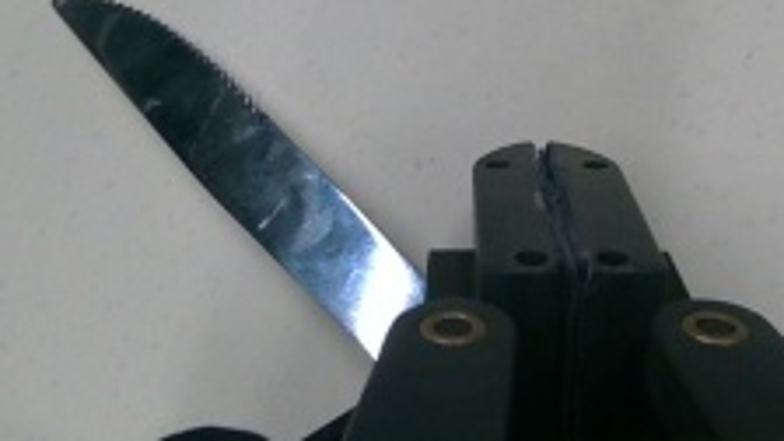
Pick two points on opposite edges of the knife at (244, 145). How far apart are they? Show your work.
True size ≈ 1.5 cm
Opposite edges: (203, 186), (271, 120)
Size in the image = √((271 - 203)² + (186 - 120)²) = 95 px
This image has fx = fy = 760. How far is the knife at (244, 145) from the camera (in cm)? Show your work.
Distance from the camera = focal length × true size / size in the image = 760 × 1.5 / 95 = 12.0 cm
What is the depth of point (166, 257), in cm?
12.0
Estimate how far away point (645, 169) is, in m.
0.109
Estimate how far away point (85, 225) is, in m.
0.125
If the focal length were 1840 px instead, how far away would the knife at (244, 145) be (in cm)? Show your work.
Distance from the camera = focal length × true size / size in the image = 1840 × 1.5 / 95 = 29.1 cm
